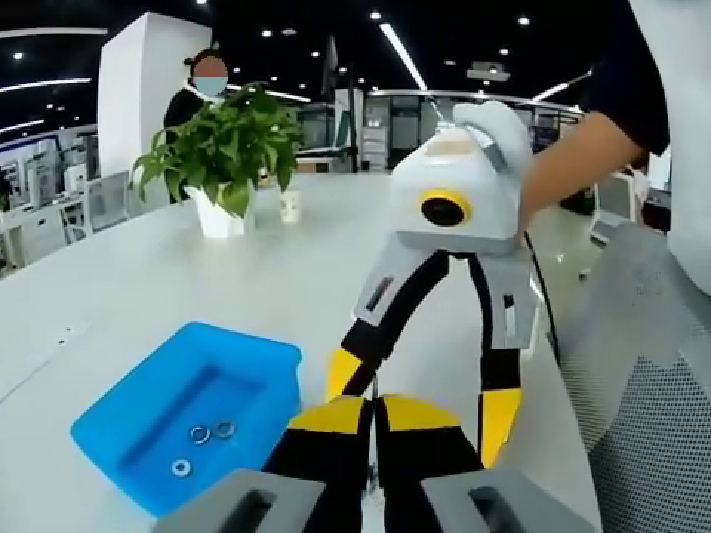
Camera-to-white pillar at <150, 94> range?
roughly 2.279 m
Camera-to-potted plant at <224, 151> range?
roughly 0.507 m
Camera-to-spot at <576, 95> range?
roughly 4.269 m
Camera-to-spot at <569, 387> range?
roughly 0.256 m
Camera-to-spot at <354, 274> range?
roughly 0.493 m
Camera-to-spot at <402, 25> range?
roughly 3.260 m
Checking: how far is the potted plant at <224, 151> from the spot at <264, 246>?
roughly 0.208 m
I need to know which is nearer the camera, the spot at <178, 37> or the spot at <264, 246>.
the spot at <264, 246>
